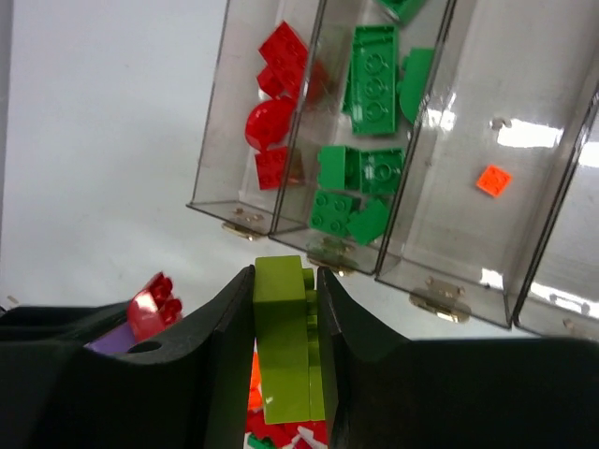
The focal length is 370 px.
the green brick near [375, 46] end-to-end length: 8 cm.
